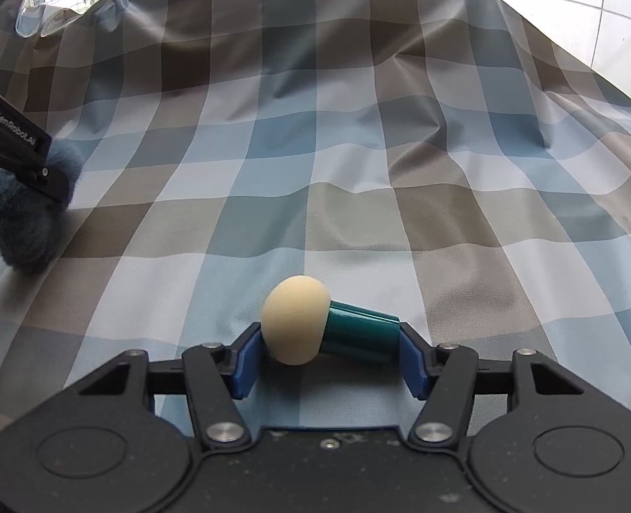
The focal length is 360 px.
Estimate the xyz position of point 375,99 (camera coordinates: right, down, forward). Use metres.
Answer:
(0.058, -0.153, 0.322)

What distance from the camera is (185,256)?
21.0 cm

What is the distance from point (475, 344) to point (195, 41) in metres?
0.41

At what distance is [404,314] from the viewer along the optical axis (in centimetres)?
17.4

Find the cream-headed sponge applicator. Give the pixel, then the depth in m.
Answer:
(330, 327), 0.135 m

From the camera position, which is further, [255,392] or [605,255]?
[605,255]

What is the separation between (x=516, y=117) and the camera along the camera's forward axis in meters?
0.32

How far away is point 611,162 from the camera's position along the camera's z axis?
24.9 cm

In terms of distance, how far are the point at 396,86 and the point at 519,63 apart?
0.17m

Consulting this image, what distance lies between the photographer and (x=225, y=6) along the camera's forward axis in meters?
0.34

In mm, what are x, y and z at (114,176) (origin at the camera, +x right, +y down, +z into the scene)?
(-193, -75, 297)

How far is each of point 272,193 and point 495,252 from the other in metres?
0.16

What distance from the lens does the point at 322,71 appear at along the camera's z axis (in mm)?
345

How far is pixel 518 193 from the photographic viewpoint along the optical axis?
0.24 meters

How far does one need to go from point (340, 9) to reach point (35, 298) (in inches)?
15.87

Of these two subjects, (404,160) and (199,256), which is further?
(404,160)

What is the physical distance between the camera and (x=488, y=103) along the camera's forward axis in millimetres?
320
